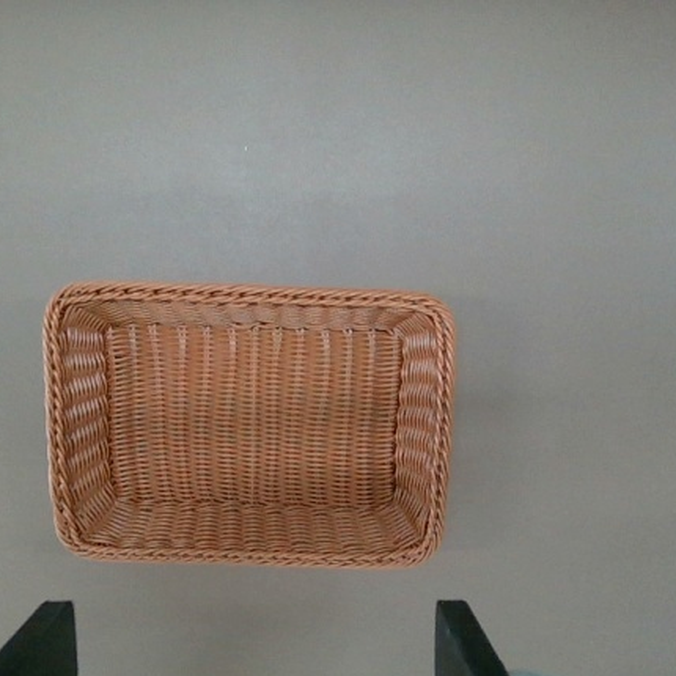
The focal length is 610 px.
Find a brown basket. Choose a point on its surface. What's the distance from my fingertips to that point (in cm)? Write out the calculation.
Where the fingertips would meet: at (257, 614), depth ≈ 16.4 cm
Brown basket: at (236, 423), depth ≈ 57.4 cm
Ahead = object depth - fingertip depth = 57.4 - 16.4 = 41.0 cm
Right of the fingertips ≈ -4.5 cm
Down from the fingertips ≈ -2.5 cm
Total distance = √(ahead² + right² + down²) = √(41.0² + (-4.5)² + (-2.5)²) = 41.3 cm
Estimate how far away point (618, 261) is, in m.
0.55
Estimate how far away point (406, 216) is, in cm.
54.3
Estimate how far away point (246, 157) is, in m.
0.53
